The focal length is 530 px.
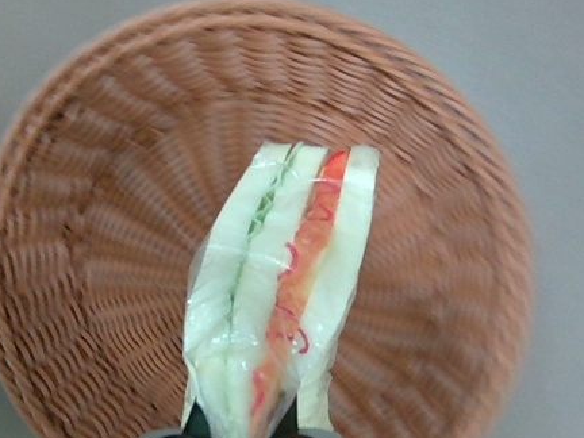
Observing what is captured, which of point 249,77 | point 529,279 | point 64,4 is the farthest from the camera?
point 64,4

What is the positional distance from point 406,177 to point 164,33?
0.15 m

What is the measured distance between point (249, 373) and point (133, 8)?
0.832ft

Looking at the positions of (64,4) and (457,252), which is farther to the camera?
(64,4)

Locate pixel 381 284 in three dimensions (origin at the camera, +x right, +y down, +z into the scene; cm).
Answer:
(5.3, 3.9, 30.8)

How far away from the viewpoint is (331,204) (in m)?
0.16

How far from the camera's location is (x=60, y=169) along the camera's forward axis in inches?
11.54

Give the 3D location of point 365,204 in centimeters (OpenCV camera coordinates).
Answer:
(2.3, -0.4, 16.6)

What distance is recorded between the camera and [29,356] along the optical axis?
29.5 cm

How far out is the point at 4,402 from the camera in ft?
1.16

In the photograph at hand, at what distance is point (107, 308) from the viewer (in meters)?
0.32

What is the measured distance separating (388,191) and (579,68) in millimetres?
126

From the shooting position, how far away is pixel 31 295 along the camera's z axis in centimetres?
30.0

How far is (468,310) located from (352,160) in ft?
0.50

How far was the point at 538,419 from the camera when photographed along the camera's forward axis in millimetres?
326

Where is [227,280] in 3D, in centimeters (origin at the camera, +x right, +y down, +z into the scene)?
(-1.8, 1.7, 14.8)

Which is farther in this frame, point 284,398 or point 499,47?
point 499,47

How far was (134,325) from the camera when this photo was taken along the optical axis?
32.2cm

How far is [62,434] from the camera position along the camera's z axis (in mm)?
293

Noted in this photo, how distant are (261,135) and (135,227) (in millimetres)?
94

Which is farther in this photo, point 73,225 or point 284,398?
point 73,225

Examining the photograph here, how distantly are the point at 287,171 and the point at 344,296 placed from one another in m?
0.05

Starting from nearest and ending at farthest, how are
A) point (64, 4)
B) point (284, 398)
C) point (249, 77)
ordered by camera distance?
point (284, 398) → point (249, 77) → point (64, 4)
